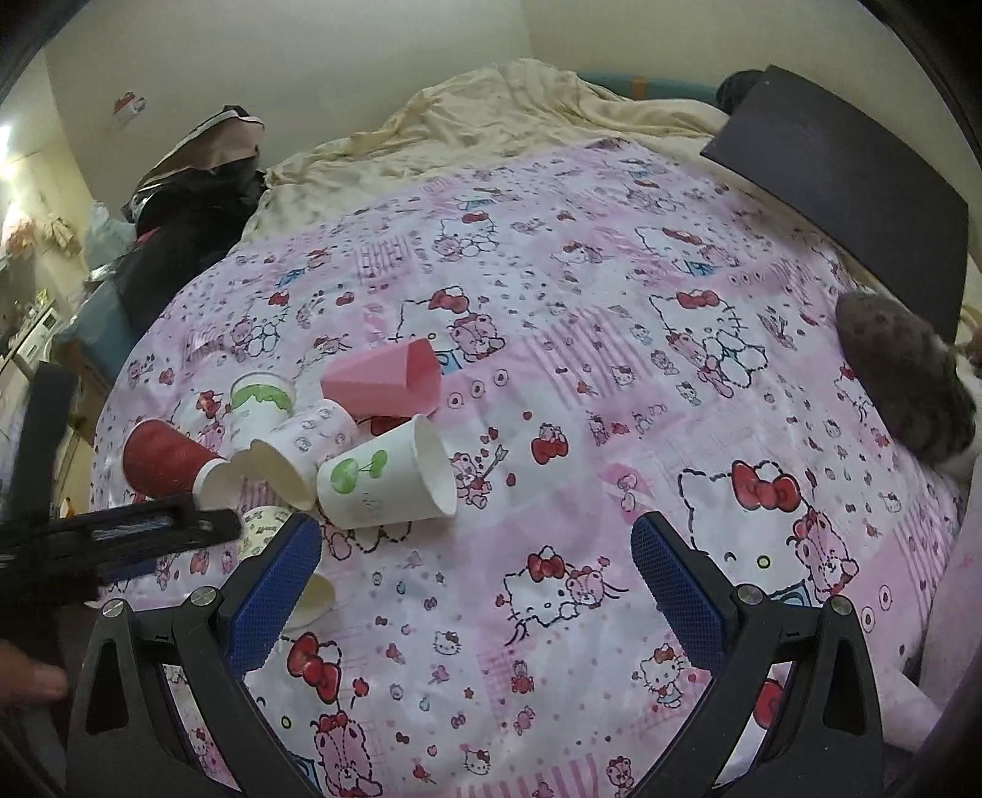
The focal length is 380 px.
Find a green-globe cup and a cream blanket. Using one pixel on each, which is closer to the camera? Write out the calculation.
Green-globe cup: pixel (387, 476), depth ≈ 22.1 cm
Cream blanket: pixel (504, 111), depth ≈ 102.3 cm
Comparison: 22.1 < 102.3
Closer to the camera: green-globe cup
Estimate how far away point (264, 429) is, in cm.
28.8
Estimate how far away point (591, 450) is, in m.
0.256
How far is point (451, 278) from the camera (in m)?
0.434
